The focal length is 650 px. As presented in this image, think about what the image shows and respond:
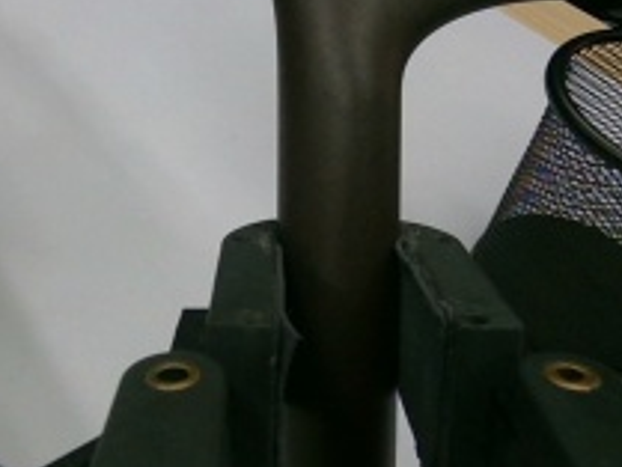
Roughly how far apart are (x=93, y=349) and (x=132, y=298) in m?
0.025

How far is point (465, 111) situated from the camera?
0.355 metres

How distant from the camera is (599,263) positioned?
8.23 inches

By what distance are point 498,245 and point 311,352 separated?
0.589ft

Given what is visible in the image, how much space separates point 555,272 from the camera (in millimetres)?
222

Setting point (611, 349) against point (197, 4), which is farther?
point (197, 4)

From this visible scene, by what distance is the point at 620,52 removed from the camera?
23.0 centimetres

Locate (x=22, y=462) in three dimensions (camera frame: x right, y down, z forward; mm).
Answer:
(-91, 72, 198)

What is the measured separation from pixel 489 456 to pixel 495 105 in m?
0.319

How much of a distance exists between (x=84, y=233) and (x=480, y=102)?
22.3 cm

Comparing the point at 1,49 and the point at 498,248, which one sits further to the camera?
the point at 1,49

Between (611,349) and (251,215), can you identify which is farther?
(251,215)

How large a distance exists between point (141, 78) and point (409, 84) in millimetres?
147

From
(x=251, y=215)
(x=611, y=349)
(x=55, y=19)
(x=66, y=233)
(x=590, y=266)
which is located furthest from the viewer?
(x=55, y=19)

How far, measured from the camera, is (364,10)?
81 mm

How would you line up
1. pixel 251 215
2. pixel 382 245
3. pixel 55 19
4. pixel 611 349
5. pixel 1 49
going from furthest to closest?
pixel 55 19 > pixel 1 49 > pixel 251 215 > pixel 611 349 > pixel 382 245

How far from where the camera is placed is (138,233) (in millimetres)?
267

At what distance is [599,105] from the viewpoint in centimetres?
23.9

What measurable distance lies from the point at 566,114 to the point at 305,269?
0.456ft

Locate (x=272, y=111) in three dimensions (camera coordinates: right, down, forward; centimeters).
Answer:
(-2.0, -6.3, 33.3)

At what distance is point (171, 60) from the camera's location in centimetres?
35.1

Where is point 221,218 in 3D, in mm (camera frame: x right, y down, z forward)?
(-39, -6, 280)

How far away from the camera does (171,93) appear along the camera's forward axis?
33.3cm
